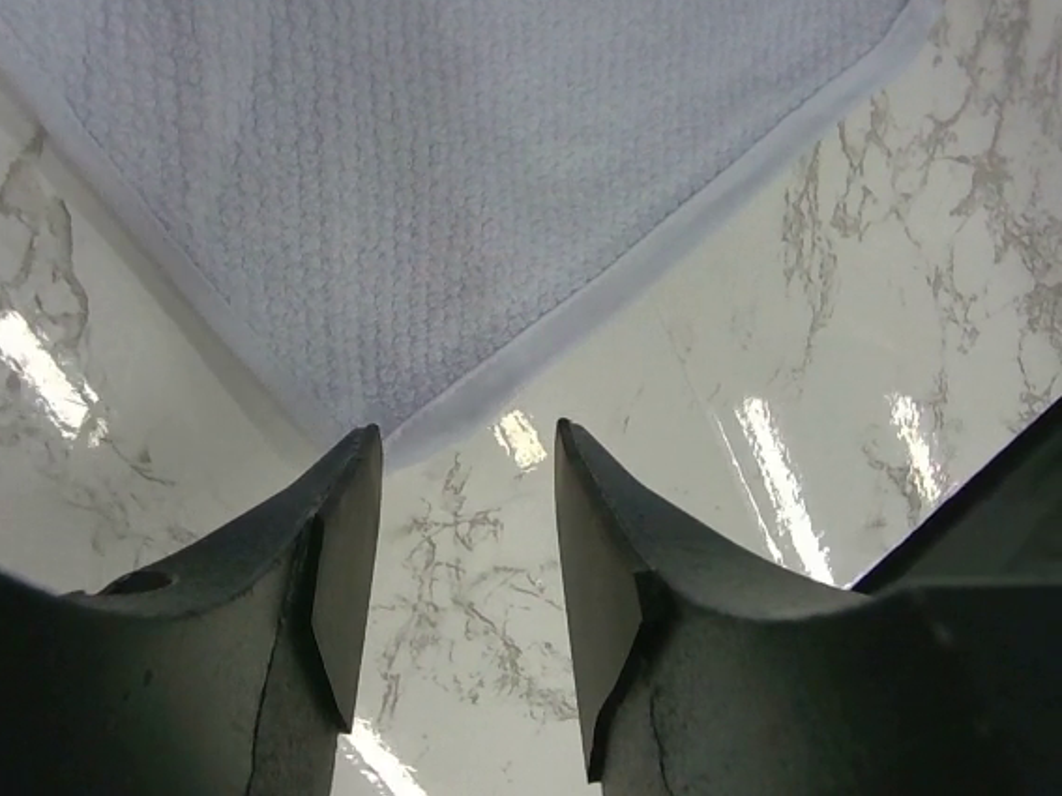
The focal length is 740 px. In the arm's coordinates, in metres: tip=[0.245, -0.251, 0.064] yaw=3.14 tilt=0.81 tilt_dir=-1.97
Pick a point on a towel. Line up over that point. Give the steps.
Towel: pixel (484, 147)
Going straight down, the gripper lands at: (392, 395)
Gap right in the image ≈ 0.026 m
Gap up in the image ≈ 0.066 m
Image right, in the arm's axes = (cos(yaw), sin(yaw)) = (cos(3.14), sin(3.14)) = (-1.000, 0.002)
Image up, in the arm's axes = (-sin(yaw), cos(yaw)) = (-0.002, -1.000)
Move = gap right × image right + gap up × image up = 0.026 × (-1.000, 0.002) + 0.066 × (-0.002, -1.000) = (-0.026, -0.066) m
New position = tip + move = (0.245, -0.251) + (-0.026, -0.066) = (0.219, -0.317) m
Distance to move = √((-0.026)² + (-0.066)²) = 0.071 m
Lined up before the move (within 0.02 m)? 0.071 ≥ 0.02, so no
